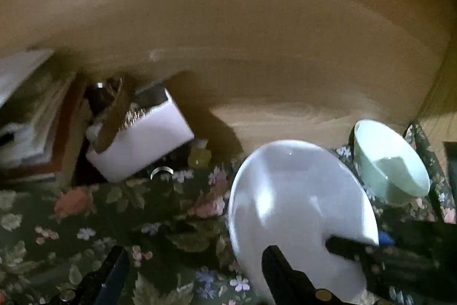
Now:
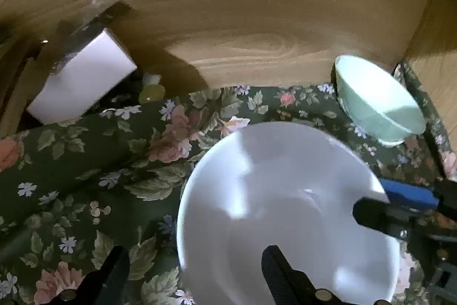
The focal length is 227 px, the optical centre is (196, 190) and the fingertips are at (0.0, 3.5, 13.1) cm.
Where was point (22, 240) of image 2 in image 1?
[61, 271]
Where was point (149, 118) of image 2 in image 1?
[199, 182]
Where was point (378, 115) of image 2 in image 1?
[387, 181]
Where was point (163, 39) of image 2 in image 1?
[209, 101]
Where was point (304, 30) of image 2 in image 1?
[330, 98]
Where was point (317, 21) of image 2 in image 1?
[342, 89]
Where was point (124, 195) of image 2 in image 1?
[165, 243]
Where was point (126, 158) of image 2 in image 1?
[171, 212]
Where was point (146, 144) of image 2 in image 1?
[192, 203]
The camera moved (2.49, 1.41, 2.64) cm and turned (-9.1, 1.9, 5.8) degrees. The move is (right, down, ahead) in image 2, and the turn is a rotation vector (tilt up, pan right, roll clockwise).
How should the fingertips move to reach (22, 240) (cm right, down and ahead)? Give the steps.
In image 1: (61, 271)
Lens distortion: too large to triangulate
Depth ≈ 14.1 cm
Right of the camera ≈ -14.1 cm
Down from the camera ≈ 4.1 cm
Offset = (right, down, depth) − fingertips = (-14.1, 4.1, 14.1) − (0.0, 3.5, 13.1) = (-14.1, 0.6, 1.0) cm
Is that point where the fingertips would close? no
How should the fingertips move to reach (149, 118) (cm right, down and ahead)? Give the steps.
In image 1: (199, 182)
Lens distortion: small
With the camera's turn undone = (199, 182) rotated by (9.1, -1.9, -5.8) degrees = (189, 146)
Disparity in x = 189 − 149 = 40 px
Pixels from centre = 189 − 196 = -7 px
Depth = (focal length × move right − pixels from centre × move ahead) ÷ disparity = (227 × 2.49 − (-7) × 2.64) ÷ 40 = (565.23 − (-18.48)) ÷ 40 = 583.71 ÷ 40 = 14.6 cm
Right of the camera ≈ -3.1 cm
Down from the camera ≈ -4.9 cm
Offset = (right, down, depth) − fingertips = (-3.1, -4.9, 14.6) − (0.0, 3.5, 13.1) = (-3.1, -8.4, 1.5) cm
Is that point where the fingertips would close? no
